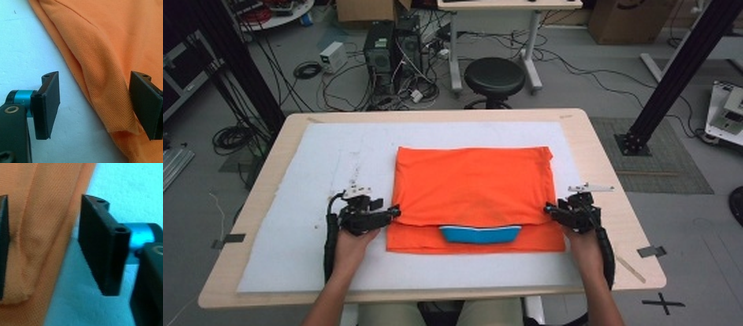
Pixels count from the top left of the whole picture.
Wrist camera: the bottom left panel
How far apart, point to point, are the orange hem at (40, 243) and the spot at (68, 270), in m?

0.018 m

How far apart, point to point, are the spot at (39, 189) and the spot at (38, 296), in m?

0.055 m

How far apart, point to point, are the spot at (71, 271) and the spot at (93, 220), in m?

0.026 m

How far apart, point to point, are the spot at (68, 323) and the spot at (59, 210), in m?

0.054 m

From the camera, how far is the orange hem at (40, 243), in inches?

4.3 in

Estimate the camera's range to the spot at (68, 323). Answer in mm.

110 mm

